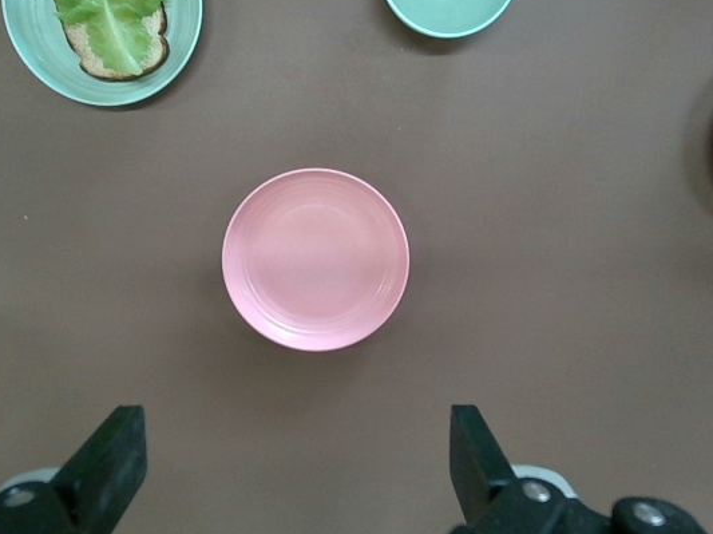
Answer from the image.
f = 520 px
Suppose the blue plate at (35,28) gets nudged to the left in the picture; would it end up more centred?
No.
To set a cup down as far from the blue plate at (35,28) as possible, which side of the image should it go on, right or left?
Right.
